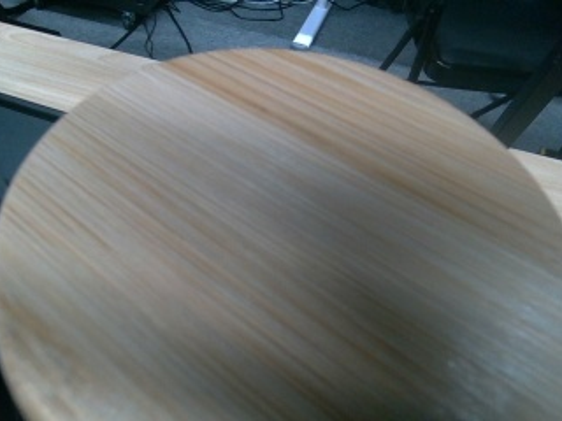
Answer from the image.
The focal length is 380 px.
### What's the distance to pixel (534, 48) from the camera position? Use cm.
96.1

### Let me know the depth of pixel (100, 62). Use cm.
34.1

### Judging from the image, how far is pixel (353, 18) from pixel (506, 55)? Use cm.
115.7

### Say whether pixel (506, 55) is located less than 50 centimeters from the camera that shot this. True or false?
false

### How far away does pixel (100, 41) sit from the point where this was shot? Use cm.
155.3

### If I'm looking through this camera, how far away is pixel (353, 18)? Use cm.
191.3

